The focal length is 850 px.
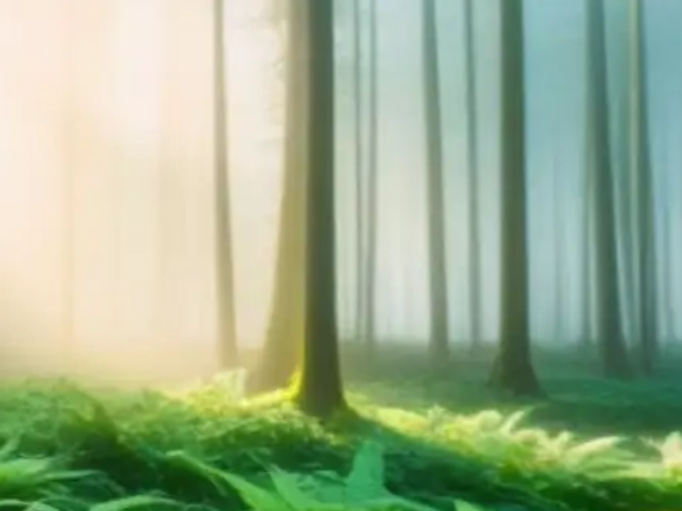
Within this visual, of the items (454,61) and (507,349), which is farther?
(454,61)

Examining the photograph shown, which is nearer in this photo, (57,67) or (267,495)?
(267,495)

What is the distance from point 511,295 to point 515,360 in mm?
1220

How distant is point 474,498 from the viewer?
636cm

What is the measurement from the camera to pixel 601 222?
1813 cm

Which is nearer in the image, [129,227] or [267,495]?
[267,495]

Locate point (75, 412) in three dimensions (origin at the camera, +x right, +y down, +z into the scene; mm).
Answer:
(-2099, 1248, 6384)

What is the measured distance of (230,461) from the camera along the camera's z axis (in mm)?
6678

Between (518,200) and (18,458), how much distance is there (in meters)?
11.0

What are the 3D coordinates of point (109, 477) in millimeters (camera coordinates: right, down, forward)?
(-1597, 1544, 5598)

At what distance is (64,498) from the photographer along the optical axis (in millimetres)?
4553

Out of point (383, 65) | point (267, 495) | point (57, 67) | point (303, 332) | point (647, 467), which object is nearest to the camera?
point (267, 495)

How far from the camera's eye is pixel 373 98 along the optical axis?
79.7 feet

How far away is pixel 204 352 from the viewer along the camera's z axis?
29407mm

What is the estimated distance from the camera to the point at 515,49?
14981 mm

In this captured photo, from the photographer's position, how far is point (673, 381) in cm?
1952

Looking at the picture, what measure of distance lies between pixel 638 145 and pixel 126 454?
1793 cm

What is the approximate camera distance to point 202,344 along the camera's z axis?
33.0 meters

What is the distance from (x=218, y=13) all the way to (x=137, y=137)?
20.9 metres

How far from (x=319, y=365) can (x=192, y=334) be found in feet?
106

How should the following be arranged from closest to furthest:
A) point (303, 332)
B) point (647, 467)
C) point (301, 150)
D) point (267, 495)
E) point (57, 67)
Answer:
point (267, 495)
point (647, 467)
point (303, 332)
point (301, 150)
point (57, 67)

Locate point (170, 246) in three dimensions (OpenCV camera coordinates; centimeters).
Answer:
(-810, -41, 3909)

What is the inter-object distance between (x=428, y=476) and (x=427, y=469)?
12cm
